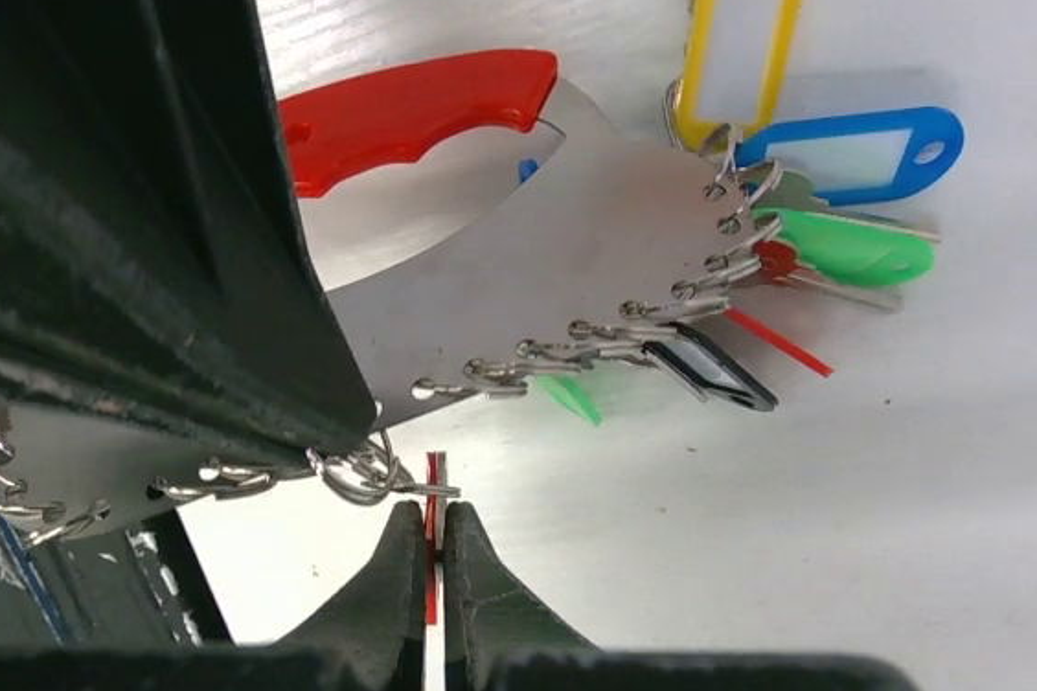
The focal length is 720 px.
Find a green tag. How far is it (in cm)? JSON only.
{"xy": [850, 252], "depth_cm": 16.5}
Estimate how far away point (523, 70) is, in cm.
16.2
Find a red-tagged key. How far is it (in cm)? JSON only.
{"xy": [776, 256], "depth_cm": 16.6}
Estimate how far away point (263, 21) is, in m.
0.183
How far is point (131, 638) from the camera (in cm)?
27.9
